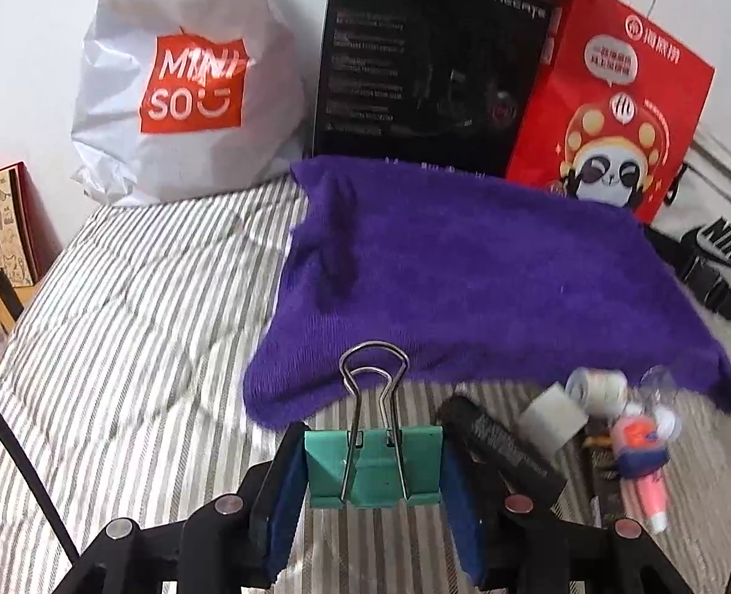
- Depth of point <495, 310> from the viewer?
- Roughly 9.8 in from the viewpoint.
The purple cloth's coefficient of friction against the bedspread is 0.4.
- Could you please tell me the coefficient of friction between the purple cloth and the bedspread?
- The coefficient of friction between them is 0.4.
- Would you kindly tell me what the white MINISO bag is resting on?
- The white MINISO bag is resting on the striped bedspread.
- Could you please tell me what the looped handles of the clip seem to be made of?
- They seem to be made of shiny metal wire.
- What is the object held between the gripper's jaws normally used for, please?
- Holding sheets of paper together
